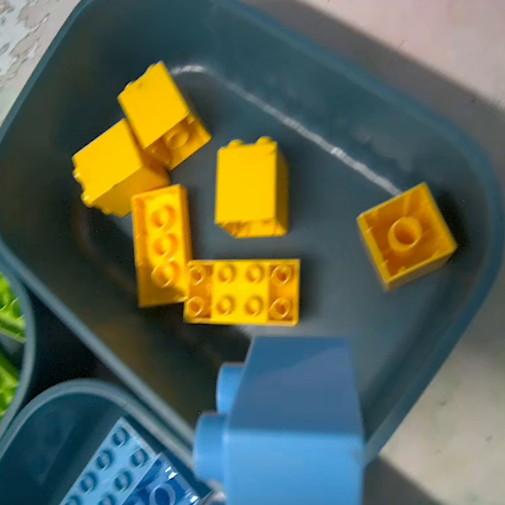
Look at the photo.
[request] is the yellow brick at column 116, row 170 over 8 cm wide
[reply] No.
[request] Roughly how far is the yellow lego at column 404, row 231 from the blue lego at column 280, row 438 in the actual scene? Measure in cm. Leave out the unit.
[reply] 16
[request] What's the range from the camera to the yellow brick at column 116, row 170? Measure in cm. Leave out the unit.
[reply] 26
